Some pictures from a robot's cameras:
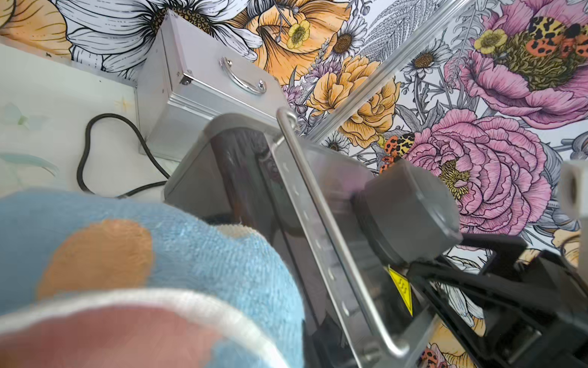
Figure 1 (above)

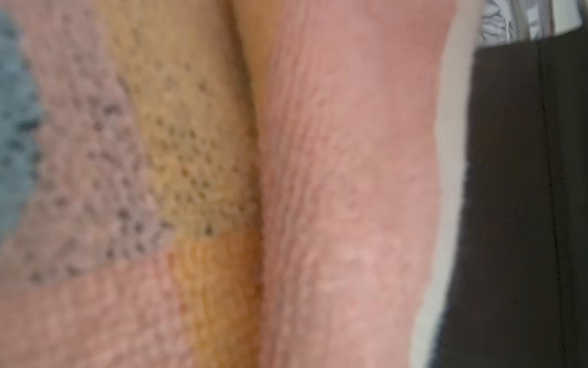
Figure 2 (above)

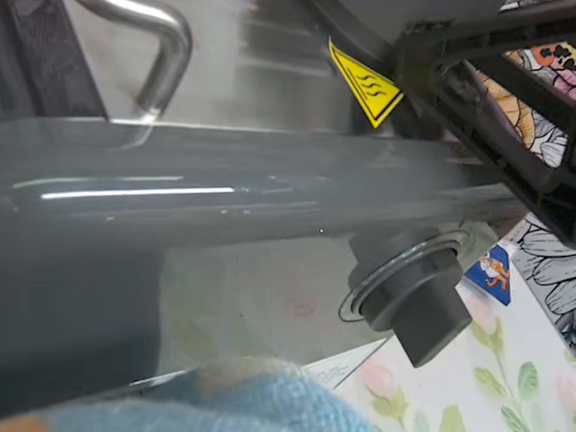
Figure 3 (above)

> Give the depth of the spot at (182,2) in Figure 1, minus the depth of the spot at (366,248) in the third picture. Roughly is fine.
11 in.
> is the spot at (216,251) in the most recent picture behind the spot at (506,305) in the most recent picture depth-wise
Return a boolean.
False
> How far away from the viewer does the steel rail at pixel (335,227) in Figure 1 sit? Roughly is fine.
5 in.
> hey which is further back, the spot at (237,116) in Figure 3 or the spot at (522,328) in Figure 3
The spot at (522,328) in Figure 3.
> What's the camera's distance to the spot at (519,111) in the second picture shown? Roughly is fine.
6 in.
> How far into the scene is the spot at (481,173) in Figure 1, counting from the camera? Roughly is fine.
26 in.
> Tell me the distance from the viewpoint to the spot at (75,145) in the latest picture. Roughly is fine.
5 in.
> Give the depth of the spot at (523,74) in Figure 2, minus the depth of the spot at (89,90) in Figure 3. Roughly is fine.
1 in.
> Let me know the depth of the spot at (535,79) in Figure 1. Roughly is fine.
24 in.
